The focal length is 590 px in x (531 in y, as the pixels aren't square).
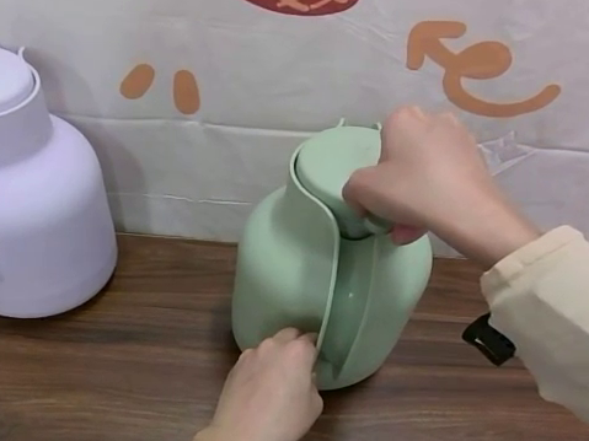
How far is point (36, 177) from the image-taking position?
17.86 inches

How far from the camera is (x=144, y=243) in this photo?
0.672 meters

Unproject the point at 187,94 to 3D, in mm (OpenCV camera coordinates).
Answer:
(-95, -122, 540)

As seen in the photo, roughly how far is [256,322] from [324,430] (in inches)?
5.68

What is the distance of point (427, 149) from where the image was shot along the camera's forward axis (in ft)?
0.979

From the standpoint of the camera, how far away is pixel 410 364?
584mm

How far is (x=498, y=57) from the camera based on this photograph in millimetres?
527

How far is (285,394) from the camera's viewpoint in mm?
342

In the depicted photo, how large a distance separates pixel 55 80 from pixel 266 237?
0.812ft

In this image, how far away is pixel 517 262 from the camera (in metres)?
0.255

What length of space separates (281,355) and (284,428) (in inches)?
2.05

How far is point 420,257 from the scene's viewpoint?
0.437 m

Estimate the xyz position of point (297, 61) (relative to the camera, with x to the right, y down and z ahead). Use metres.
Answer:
(0.002, -0.146, 0.521)

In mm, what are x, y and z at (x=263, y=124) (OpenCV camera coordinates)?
(-29, -98, 568)

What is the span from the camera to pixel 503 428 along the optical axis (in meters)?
0.544

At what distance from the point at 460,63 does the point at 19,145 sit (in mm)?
362
